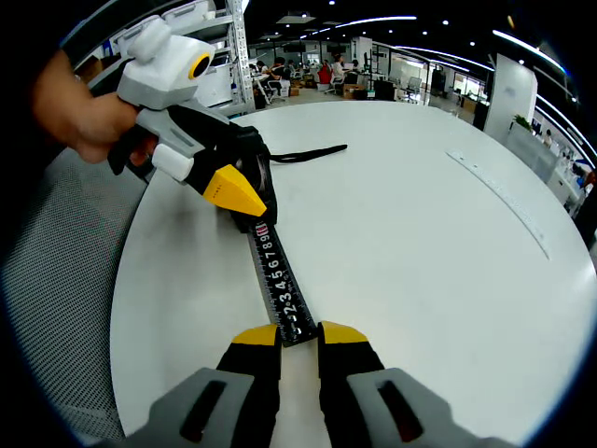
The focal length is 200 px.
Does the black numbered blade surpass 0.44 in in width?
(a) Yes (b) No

(a) Yes

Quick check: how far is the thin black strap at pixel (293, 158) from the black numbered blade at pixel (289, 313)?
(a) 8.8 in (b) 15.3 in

(a) 8.8 in

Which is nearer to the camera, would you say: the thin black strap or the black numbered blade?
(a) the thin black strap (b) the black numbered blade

(b) the black numbered blade

